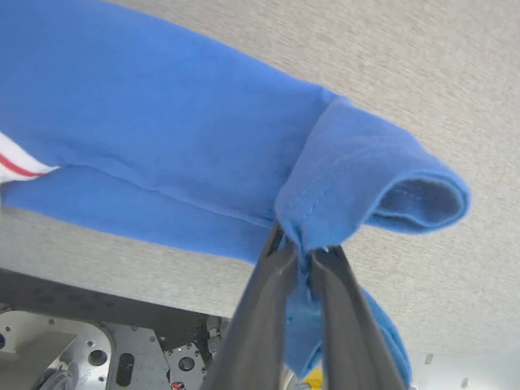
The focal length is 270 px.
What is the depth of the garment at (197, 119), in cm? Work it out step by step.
True size: about 13.1 cm
Opposite edges: (163, 244), (219, 43)
Size in the image = sqrt((219 - 163)^2 + (244 - 43)^2) = 209 px
Depth = focal length * true size / size in the image = 270 * 13.1 / 209 = 16.9 cm
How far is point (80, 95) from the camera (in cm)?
15.1
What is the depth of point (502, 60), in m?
0.219
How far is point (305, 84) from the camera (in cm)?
17.5
